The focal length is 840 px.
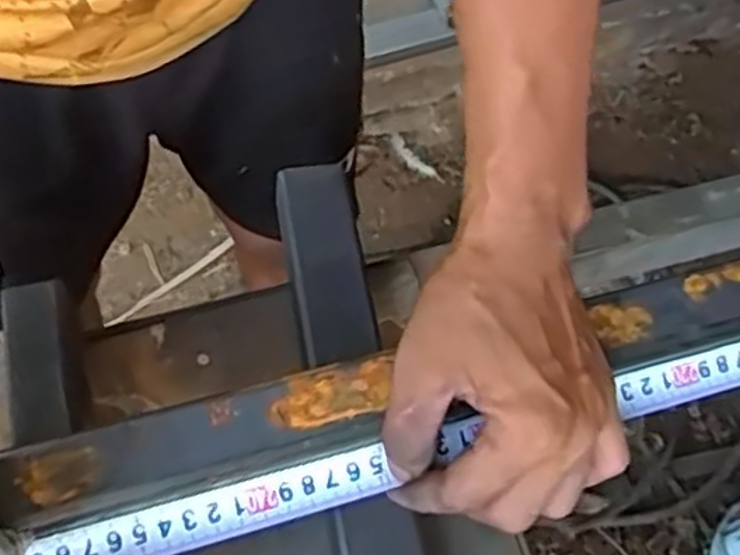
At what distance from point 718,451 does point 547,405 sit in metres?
1.046

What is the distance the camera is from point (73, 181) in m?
0.551

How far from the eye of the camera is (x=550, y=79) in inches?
13.13

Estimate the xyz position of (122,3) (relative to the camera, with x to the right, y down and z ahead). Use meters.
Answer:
(-0.126, -0.140, 0.418)

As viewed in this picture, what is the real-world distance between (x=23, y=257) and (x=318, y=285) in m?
0.269

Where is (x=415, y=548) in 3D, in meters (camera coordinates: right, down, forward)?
(0.021, 0.124, 0.402)

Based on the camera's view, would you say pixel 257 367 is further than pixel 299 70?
No

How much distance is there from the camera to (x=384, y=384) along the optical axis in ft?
1.220

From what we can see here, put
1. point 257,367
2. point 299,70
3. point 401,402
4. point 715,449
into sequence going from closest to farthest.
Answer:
1. point 401,402
2. point 257,367
3. point 299,70
4. point 715,449

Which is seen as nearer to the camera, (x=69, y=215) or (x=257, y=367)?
(x=257, y=367)

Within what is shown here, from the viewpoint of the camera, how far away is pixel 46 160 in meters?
0.527

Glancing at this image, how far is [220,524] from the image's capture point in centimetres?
35.2

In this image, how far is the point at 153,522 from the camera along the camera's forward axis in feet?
1.142

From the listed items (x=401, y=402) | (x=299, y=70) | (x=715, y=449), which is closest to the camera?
(x=401, y=402)

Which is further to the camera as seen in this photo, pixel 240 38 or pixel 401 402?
pixel 240 38

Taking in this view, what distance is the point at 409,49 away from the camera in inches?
53.83

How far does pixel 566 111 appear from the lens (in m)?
0.343

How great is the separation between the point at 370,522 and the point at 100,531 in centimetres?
12.3

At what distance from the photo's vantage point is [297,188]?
1.572ft

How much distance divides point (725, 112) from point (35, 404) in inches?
58.46

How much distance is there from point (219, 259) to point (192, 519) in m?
1.029

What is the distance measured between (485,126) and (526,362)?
95 millimetres

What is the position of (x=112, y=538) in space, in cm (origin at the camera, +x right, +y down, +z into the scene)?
(-10.3, 10.4, 34.5)
